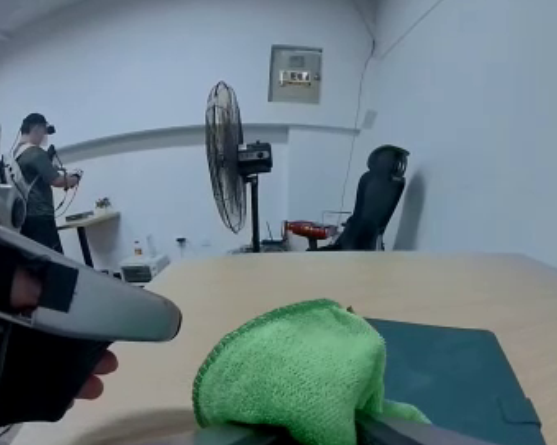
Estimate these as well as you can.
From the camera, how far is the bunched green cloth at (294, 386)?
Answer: 6.4 centimetres
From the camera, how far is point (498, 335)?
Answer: 19.0 centimetres
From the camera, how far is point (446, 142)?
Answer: 115.2 centimetres
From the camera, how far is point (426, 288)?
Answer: 34.1 centimetres
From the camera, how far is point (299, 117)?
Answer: 229.0 centimetres
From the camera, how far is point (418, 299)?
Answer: 30.2 centimetres
